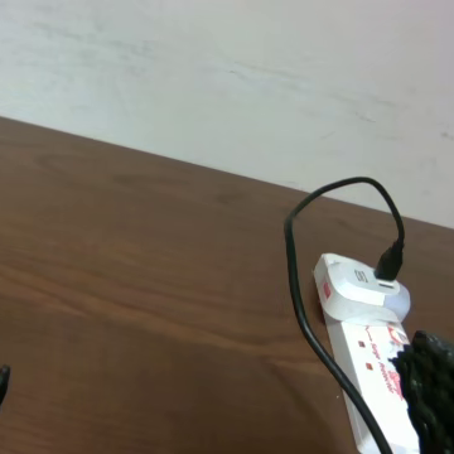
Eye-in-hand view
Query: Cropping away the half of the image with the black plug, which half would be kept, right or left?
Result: left
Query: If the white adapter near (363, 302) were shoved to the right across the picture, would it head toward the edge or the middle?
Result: the edge
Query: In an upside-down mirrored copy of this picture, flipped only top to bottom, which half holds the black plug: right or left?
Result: right
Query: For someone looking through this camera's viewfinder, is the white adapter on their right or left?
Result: right
